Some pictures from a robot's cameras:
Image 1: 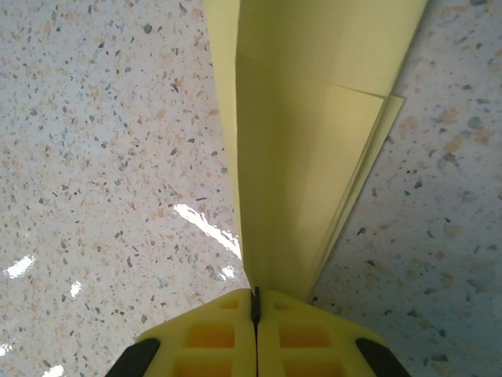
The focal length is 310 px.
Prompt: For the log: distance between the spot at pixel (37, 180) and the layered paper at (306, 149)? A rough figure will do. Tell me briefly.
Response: My estimate is 5 in.

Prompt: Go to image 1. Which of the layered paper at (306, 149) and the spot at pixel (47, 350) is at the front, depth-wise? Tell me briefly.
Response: The layered paper at (306, 149), it seems.

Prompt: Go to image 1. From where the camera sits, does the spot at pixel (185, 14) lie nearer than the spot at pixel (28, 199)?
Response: Yes

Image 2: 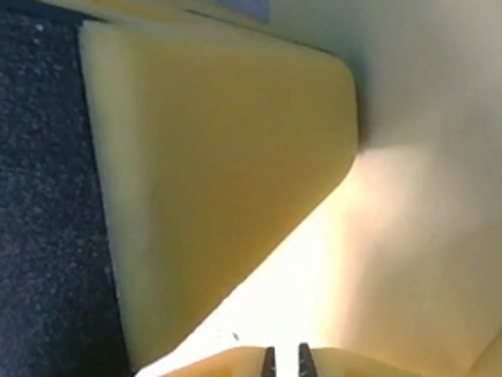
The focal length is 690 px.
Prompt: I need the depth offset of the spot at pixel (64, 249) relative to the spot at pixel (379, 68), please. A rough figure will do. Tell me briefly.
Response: Depth difference is -1 in.

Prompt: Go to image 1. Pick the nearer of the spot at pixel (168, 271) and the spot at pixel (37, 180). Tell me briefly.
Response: The spot at pixel (168, 271), by the look of it.

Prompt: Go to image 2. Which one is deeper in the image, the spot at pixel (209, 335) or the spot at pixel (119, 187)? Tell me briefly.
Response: The spot at pixel (209, 335) is the more distant one.

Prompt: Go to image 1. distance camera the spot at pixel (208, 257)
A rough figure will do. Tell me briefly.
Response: Estimated at 4 in.

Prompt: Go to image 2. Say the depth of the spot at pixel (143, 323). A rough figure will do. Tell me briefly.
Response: I'd estimate 3 in.

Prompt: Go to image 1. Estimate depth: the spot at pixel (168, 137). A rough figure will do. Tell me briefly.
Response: That's 4 in.

